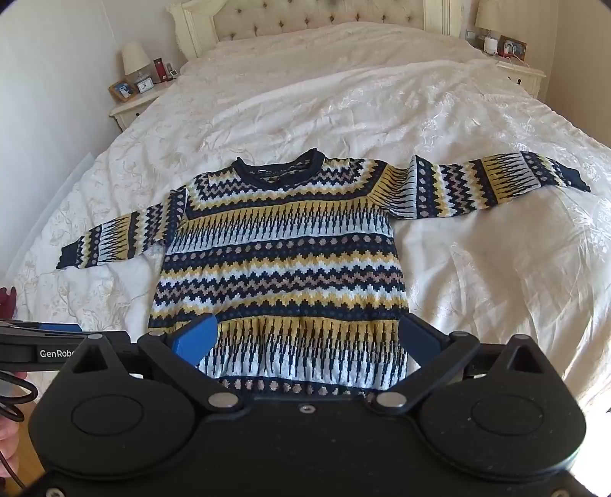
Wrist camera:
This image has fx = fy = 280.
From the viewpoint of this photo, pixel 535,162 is 36.5 centimetres away.
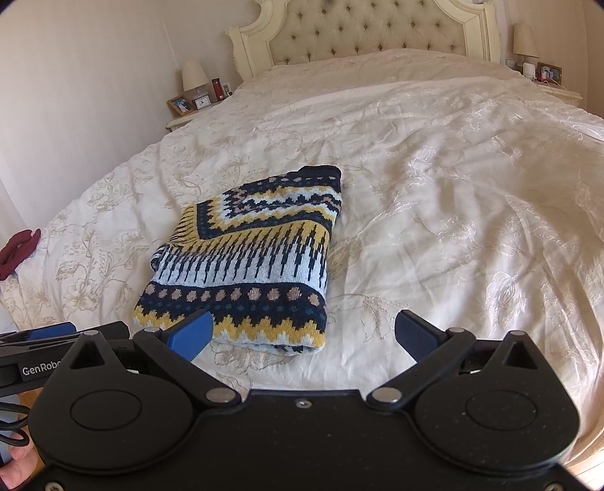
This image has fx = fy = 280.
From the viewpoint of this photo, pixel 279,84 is 129.4 centimetres away.
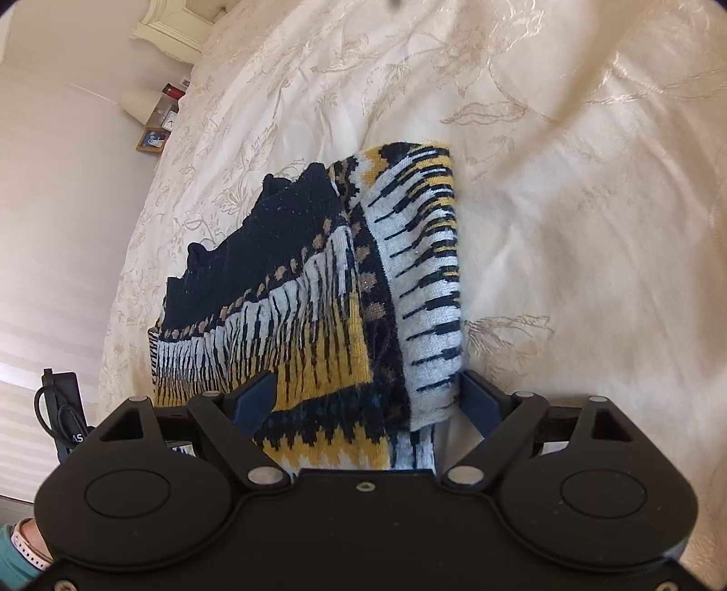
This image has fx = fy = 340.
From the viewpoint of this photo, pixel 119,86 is 126.6 centimetres away.
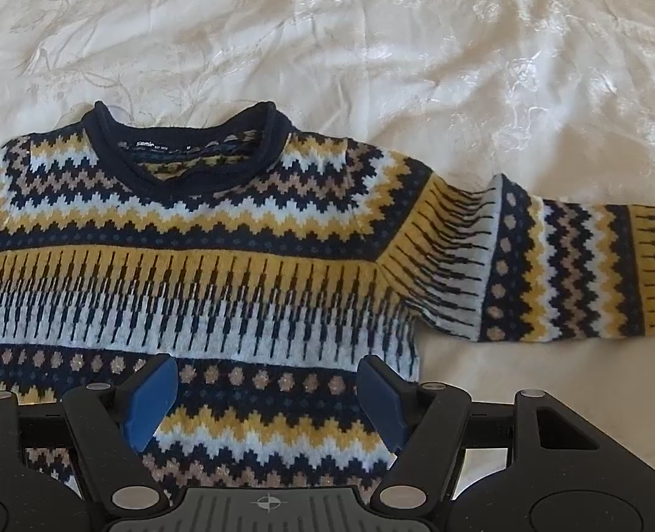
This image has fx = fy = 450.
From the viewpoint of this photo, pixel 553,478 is 6.5 centimetres away.
